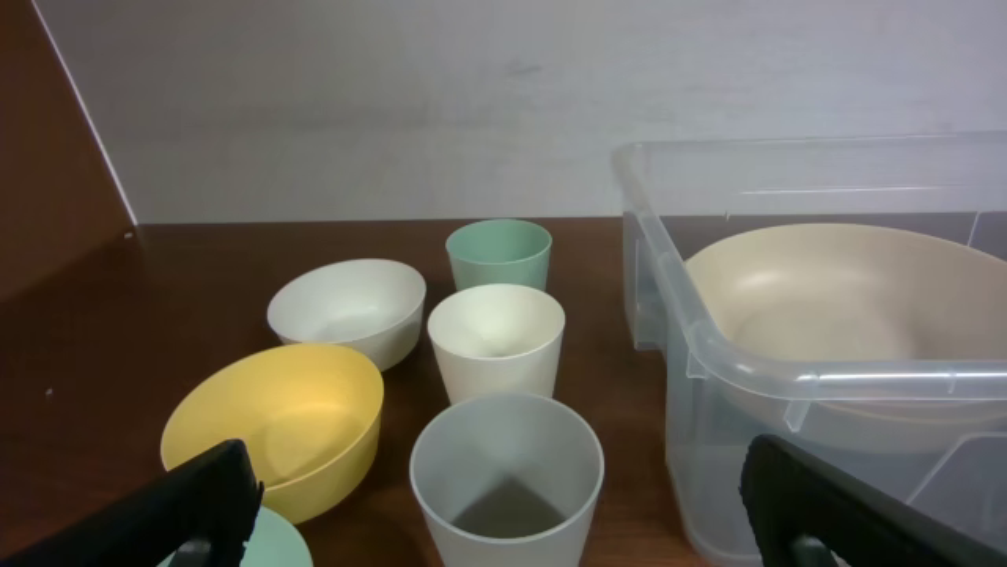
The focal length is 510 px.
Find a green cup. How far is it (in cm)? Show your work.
Pixel: (497, 249)
Edge pixels: (448, 253), (548, 255)
Apparent size = √((548 − 448)² + (255 − 253)²) = 100 px
Physical size ≈ 7.7 cm
Depth = focal length × physical size / apparent size = 510 × 7.7 / 100 = 39.3 cm
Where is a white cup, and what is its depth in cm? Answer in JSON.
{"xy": [494, 325], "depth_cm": 33.1}
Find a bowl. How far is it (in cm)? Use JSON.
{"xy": [291, 400], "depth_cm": 34.2}
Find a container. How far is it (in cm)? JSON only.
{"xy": [708, 189], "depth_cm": 39.9}
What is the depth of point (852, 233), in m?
0.387
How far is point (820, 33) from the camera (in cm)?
51.3
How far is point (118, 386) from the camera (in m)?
0.391
